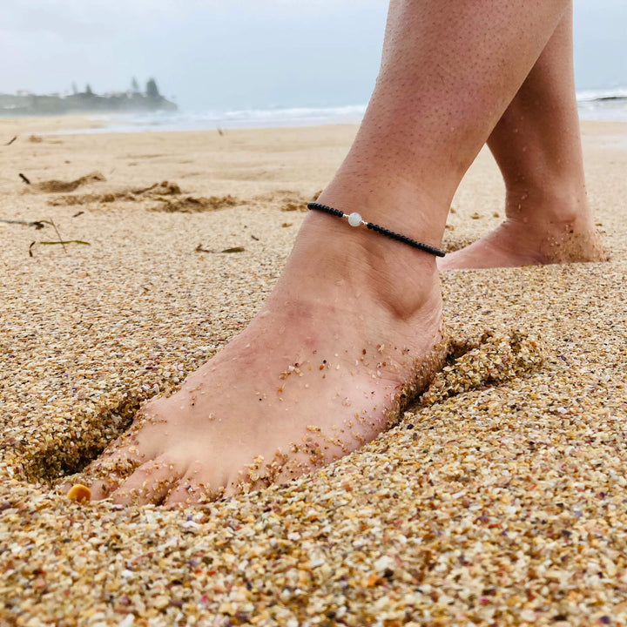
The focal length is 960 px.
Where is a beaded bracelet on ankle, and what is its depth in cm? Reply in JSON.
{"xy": [375, 227], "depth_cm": 48.4}
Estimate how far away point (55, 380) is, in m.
0.47
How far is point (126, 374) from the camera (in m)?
0.48
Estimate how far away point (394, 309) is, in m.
0.49
